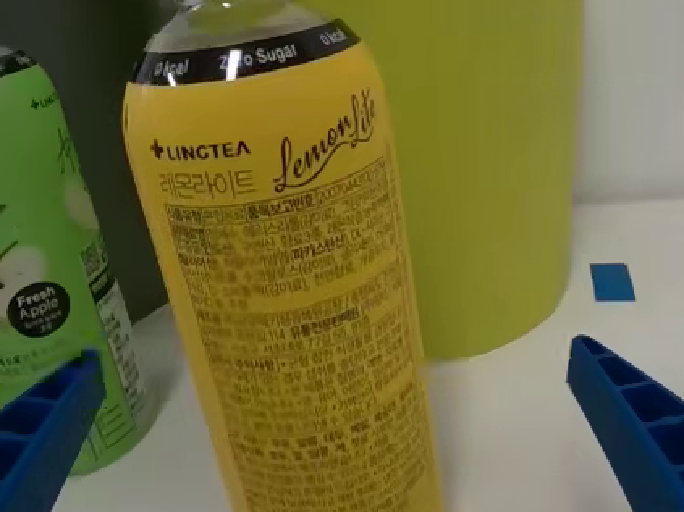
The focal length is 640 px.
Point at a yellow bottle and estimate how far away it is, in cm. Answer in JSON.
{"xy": [283, 273], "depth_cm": 13.4}
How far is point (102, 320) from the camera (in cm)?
25.1
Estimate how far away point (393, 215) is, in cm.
15.0
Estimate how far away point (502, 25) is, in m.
0.236
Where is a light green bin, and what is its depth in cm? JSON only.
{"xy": [469, 49], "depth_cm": 23.5}
